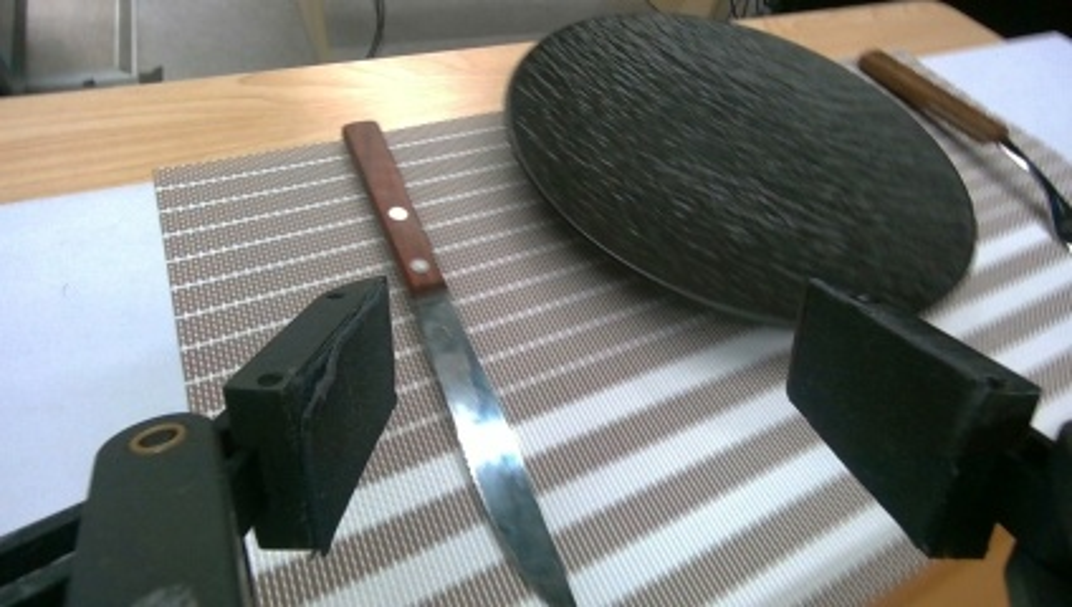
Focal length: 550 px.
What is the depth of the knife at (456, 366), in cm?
17.9
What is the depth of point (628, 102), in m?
0.27
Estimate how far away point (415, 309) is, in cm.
19.0
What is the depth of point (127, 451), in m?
0.06
